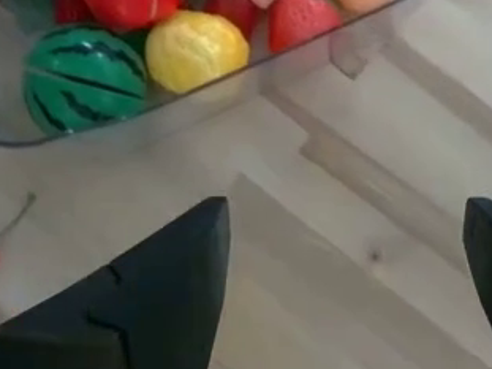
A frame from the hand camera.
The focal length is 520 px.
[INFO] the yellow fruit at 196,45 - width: 5.1 centimetres
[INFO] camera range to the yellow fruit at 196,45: 26.4 centimetres
